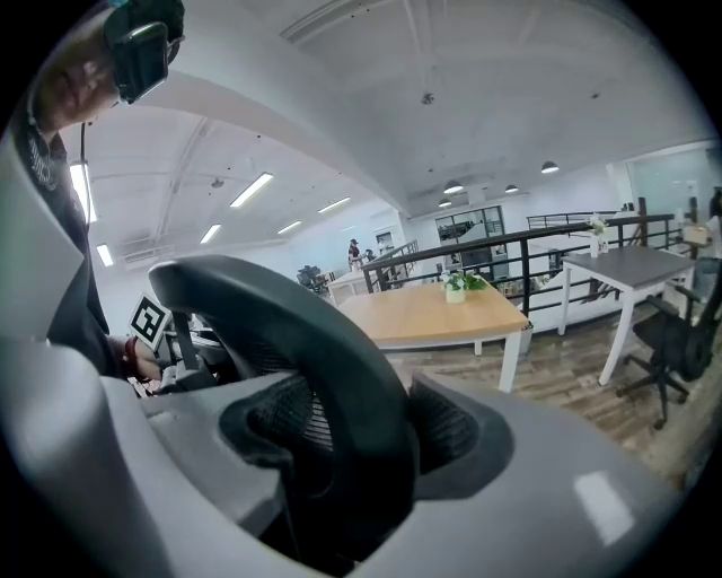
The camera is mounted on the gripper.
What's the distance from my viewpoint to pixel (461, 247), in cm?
149.4 cm

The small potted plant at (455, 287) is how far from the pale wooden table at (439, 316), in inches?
7.8 in

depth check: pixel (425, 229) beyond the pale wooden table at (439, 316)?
yes

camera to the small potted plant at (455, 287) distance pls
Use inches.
34.3 in

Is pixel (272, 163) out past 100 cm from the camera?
yes

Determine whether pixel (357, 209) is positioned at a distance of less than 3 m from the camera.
no

